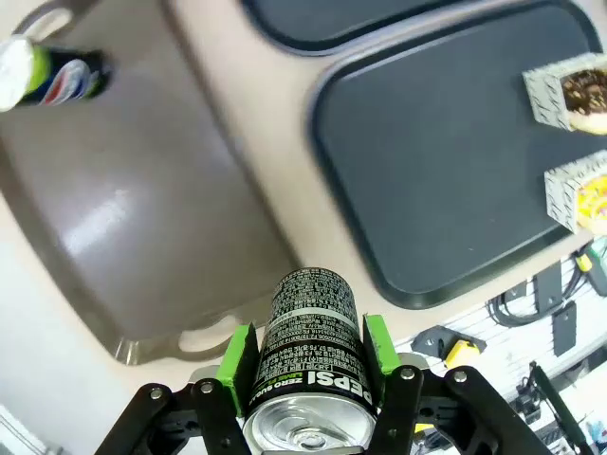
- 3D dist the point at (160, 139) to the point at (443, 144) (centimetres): 26.0
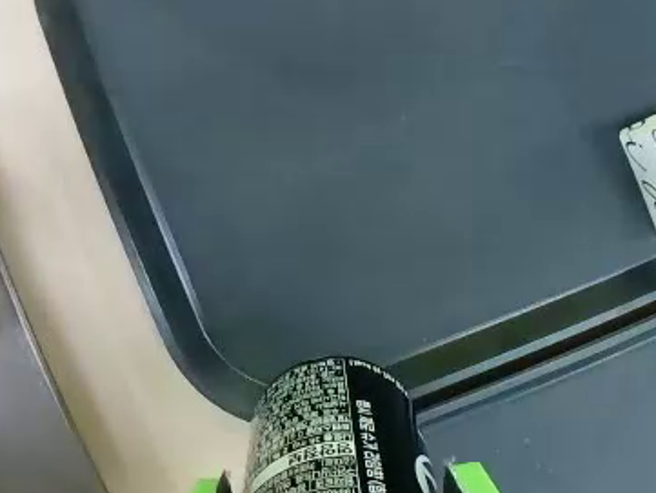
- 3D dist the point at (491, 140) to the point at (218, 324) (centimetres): 13.7
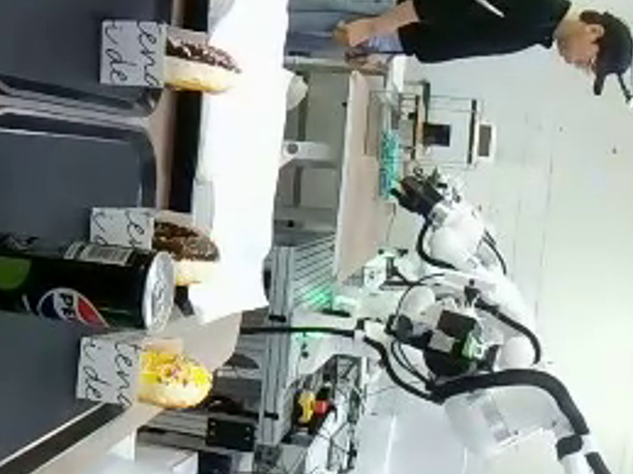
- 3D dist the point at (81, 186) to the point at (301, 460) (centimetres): 266.4
